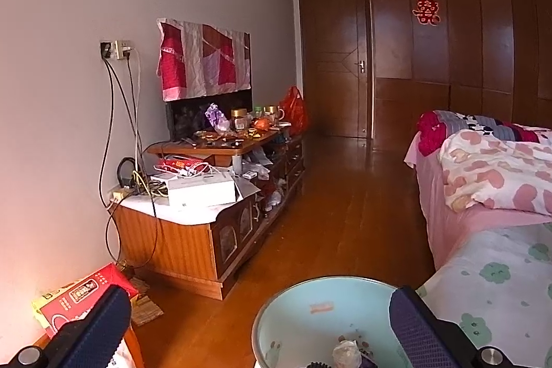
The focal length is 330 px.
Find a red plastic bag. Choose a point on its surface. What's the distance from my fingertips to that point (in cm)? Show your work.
Where the fingertips would meet: pixel (259, 283), depth ≈ 13.1 cm
Red plastic bag: pixel (292, 103), depth ≈ 213.2 cm
Forward = object depth - fingertip depth = 213.2 - 13.1 = 200.1 cm
Right of the fingertips ≈ 22.3 cm
Down from the fingertips ≈ -68.0 cm
Distance = √(forward² + right² + down²) = √(200.1² + 22.3² + (-68.0)²) = 212.5 cm
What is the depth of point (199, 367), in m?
0.960
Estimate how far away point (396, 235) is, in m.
1.728
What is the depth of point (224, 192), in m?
1.140
